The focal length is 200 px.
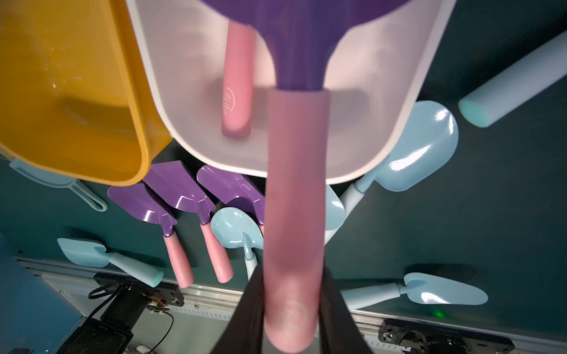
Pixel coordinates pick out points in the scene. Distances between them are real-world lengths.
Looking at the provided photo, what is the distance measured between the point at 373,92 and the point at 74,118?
0.296m

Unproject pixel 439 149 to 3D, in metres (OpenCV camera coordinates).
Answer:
(0.137, -0.015, 0.175)

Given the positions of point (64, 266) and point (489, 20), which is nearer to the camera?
point (489, 20)

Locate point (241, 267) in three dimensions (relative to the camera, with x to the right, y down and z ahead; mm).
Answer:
(-72, 159, 340)

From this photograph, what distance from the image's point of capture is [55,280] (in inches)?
19.07

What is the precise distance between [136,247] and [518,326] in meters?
0.641

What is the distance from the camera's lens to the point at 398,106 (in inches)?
4.71

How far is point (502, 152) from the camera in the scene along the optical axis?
180mm

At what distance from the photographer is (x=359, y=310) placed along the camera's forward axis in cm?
35.6

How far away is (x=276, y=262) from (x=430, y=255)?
28.4cm

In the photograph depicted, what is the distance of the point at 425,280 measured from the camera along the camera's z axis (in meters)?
0.273

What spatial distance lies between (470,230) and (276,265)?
27.6 centimetres

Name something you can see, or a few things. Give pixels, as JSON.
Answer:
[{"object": "white tub", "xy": [383, 92]}]

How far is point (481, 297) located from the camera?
0.253 m

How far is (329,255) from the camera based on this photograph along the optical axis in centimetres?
29.0

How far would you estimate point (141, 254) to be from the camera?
0.371 metres

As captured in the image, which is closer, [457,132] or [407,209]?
[457,132]

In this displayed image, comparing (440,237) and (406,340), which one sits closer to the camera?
(440,237)
